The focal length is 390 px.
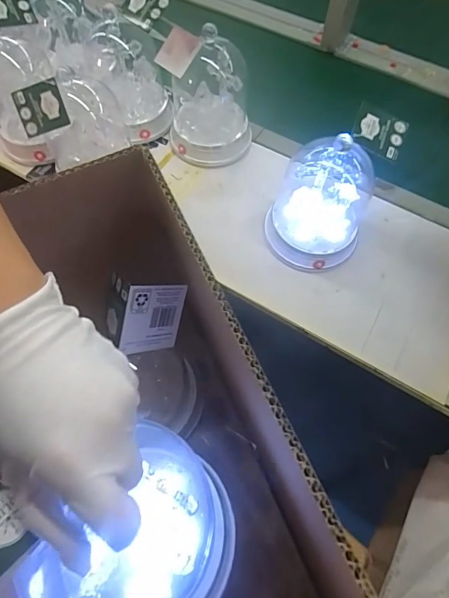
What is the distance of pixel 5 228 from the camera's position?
234 mm

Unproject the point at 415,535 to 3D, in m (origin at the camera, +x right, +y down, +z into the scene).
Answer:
(0.350, 0.430, 0.742)

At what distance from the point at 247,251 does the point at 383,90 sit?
22.64 inches

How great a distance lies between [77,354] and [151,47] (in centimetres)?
62.9

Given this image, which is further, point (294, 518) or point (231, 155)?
point (231, 155)

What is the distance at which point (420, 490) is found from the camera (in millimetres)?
805

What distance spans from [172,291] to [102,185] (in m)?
0.120

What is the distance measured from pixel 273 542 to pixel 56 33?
904mm

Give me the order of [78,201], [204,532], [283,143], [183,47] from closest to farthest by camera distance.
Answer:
[204,532] < [78,201] < [183,47] < [283,143]

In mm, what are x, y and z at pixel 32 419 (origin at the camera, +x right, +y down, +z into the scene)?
(-87, 53, 181)

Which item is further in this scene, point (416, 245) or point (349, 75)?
point (349, 75)

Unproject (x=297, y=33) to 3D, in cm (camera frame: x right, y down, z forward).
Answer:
(17.1, -62.9, 87.0)

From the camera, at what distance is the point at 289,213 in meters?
0.617

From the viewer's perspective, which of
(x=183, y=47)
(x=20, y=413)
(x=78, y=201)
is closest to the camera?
(x=20, y=413)

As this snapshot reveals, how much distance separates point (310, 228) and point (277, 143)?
223 mm

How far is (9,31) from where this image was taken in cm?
56.5

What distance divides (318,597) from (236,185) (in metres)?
0.589

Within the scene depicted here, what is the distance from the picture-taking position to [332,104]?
98.0cm

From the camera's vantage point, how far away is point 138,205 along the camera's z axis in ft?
1.215

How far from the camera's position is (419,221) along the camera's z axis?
669 mm

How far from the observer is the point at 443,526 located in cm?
73.2

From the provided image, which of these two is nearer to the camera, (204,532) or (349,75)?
(204,532)

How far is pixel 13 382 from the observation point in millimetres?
187
